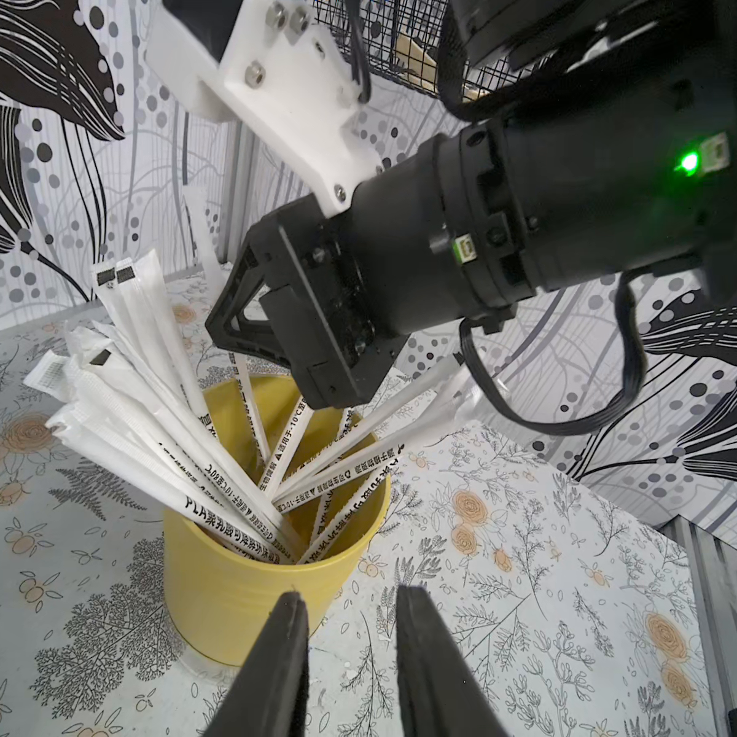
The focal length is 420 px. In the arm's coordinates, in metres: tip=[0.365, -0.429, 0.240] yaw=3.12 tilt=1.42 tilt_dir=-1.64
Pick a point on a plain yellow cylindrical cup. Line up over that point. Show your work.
Plain yellow cylindrical cup: pixel (260, 587)
Going straight down, the gripper lands: below the picture
Error right in the picture ≈ -0.012 m
Error up in the picture ≈ 0.047 m
Picture right, in the arm's axes = (cos(yaw), sin(yaw)) = (cos(3.12), sin(3.12)) = (-1.000, 0.022)
Picture up, in the arm's axes = (-sin(yaw), cos(yaw)) = (-0.022, -1.000)
Move = error right * picture right + error up * picture up = -0.012 * (-1.000, 0.022) + 0.047 * (-0.022, -1.000) = (0.011, -0.047) m
Goal = tip + move = (0.365, -0.429) + (0.011, -0.047) = (0.376, -0.476) m
Length of the move = sqrt(0.011^2 + (-0.047)^2) = 0.048 m
Already lined up (within 0.02 m)? 0.048 >= 0.02, so no
